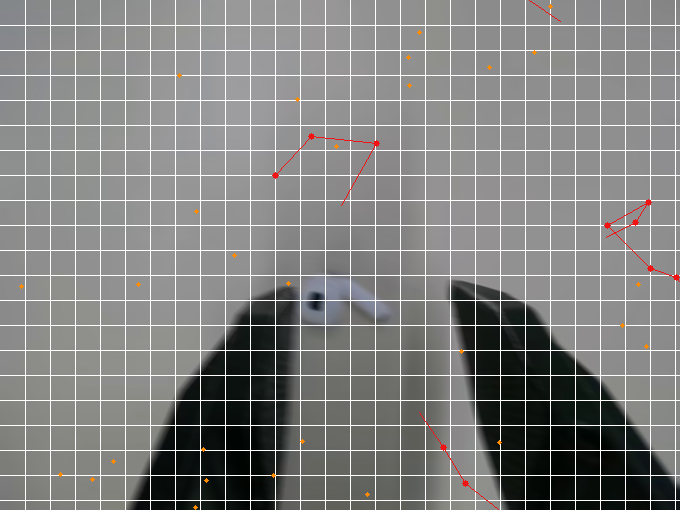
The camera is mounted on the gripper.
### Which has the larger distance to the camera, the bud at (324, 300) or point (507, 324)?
The bud at (324, 300).

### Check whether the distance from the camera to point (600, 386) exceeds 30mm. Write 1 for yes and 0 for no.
1

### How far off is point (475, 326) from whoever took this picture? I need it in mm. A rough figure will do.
~87mm.

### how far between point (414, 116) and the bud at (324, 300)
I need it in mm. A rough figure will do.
~71mm.

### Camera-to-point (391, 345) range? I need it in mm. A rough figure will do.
~144mm.

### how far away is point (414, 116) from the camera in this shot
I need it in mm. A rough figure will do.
~144mm.

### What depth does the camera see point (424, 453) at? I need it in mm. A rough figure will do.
~146mm.

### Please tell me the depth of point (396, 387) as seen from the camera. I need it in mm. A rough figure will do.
~145mm.

